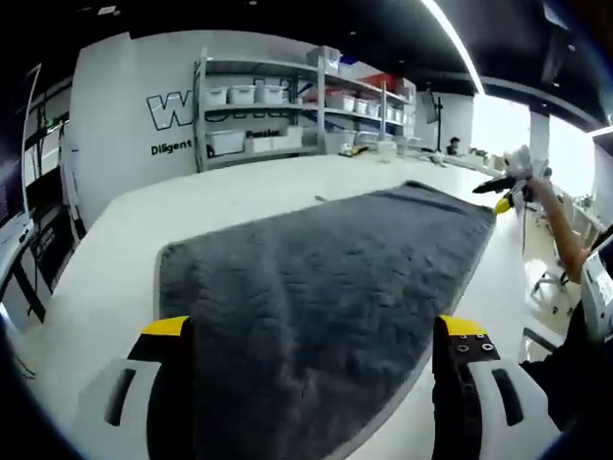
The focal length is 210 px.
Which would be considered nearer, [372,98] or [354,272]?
[354,272]

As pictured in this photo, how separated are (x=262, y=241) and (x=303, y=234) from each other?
6.3 cm

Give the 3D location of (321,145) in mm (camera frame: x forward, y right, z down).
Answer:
(2522, 191, -1079)

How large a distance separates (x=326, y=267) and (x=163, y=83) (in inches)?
111.80

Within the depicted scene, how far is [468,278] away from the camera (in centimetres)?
20.7

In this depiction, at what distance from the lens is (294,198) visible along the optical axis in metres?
0.494

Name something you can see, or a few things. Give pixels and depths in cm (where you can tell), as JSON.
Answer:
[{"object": "grey towel", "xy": [317, 279], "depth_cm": 22.5}, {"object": "white table", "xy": [103, 279]}, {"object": "lettered wall", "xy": [171, 112], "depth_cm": 181.6}]

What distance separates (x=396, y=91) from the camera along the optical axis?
4.046 m

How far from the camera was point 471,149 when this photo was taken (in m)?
2.602

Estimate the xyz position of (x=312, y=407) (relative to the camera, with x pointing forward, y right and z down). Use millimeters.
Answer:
(100, 3, 117)

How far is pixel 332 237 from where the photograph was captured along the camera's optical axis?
0.312 metres

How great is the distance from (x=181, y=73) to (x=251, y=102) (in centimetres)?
109.4

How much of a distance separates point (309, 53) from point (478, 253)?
3.355 m

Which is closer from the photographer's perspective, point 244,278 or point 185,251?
point 244,278

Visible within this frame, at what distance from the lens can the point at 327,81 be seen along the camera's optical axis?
8.839 feet

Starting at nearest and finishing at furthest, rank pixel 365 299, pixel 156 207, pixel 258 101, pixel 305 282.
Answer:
pixel 365 299 → pixel 305 282 → pixel 156 207 → pixel 258 101

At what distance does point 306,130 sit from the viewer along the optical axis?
105.51 inches

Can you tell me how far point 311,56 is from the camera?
7.451 feet
